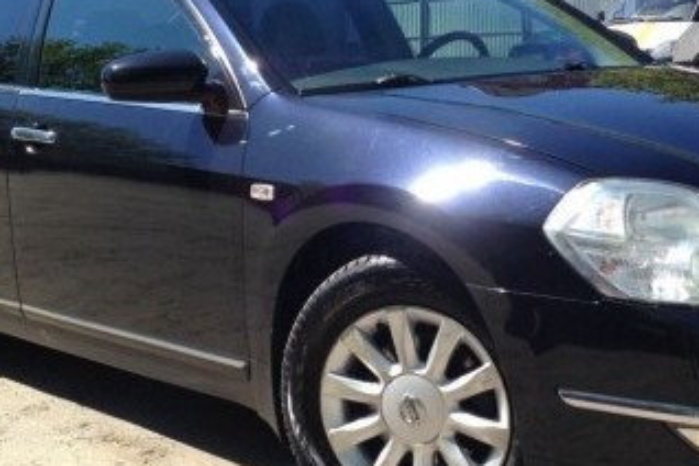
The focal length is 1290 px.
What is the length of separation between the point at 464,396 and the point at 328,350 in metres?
0.40

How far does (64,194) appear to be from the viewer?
397 centimetres

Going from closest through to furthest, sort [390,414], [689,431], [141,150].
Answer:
[689,431]
[390,414]
[141,150]

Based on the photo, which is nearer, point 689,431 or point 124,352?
point 689,431

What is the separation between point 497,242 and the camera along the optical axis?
9.19 ft

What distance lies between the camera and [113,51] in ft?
13.2

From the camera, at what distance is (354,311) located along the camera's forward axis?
10.2ft

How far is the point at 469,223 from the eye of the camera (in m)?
2.85

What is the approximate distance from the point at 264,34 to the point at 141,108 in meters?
0.43

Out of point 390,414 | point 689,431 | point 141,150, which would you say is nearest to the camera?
point 689,431

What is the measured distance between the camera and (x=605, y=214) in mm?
2707

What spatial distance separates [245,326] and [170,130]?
607 mm

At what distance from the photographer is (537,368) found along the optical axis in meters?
2.76

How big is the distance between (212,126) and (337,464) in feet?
3.19

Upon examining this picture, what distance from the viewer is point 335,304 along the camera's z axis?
313 cm

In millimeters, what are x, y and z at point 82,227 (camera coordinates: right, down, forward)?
(-795, -18, 3914)

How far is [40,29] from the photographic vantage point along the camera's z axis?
4.32m

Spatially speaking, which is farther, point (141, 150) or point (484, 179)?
point (141, 150)

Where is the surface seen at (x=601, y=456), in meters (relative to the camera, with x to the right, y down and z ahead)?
(0.53, 0.47, 2.71)

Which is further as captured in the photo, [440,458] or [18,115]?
[18,115]

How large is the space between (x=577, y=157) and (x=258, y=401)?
45.5 inches

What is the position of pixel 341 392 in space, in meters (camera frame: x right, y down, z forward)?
(-0.02, 0.39, 3.17)

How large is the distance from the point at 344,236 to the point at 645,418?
3.00ft
